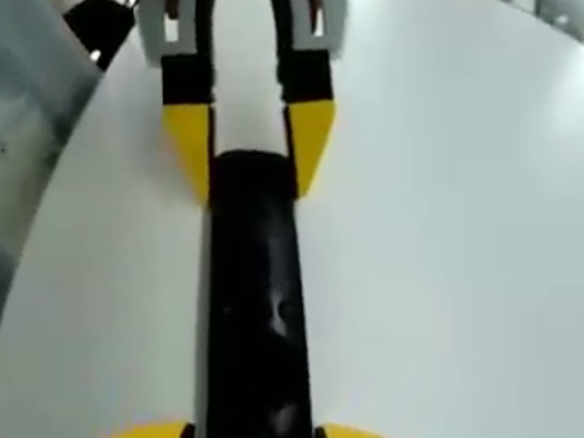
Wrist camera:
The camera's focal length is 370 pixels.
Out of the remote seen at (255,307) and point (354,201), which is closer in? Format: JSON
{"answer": "remote seen at (255,307)"}
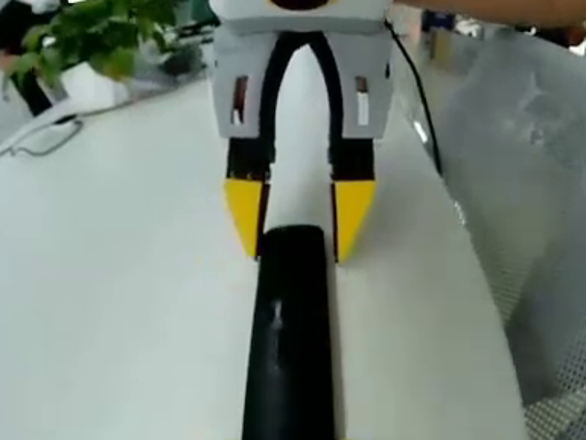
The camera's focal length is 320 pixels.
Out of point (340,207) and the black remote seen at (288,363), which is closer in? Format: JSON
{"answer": "black remote seen at (288,363)"}
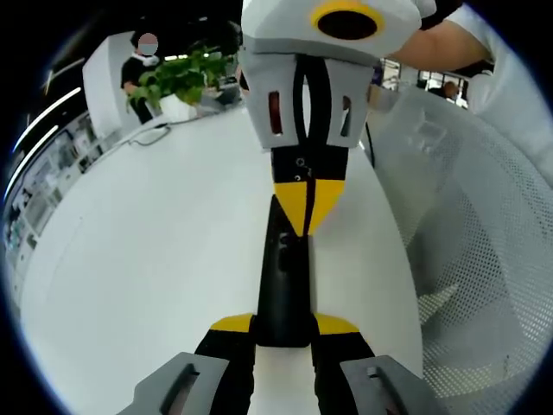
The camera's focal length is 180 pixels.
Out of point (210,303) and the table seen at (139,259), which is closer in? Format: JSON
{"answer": "point (210,303)"}
